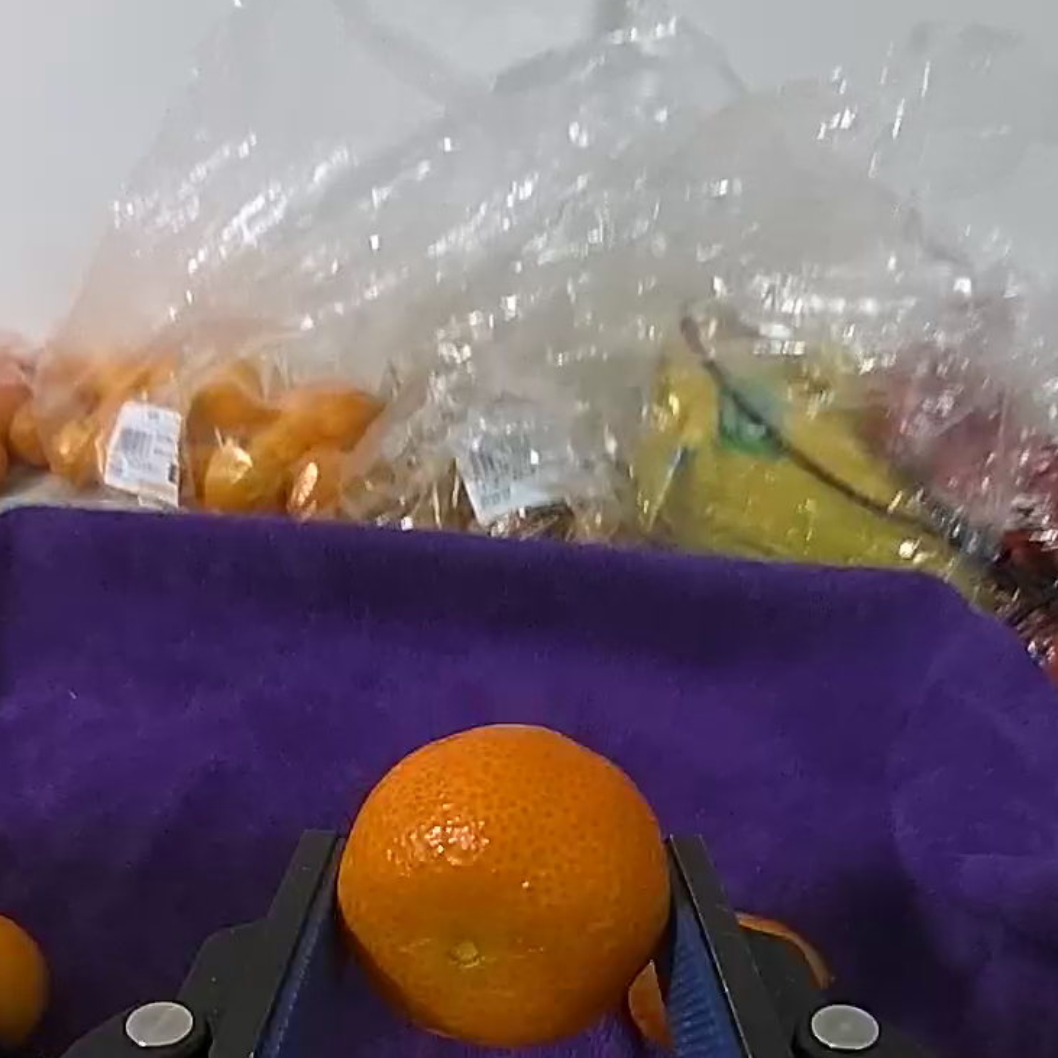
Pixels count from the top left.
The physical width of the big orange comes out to 3.8 centimetres.
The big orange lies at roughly 9.4 centimetres from the camera.
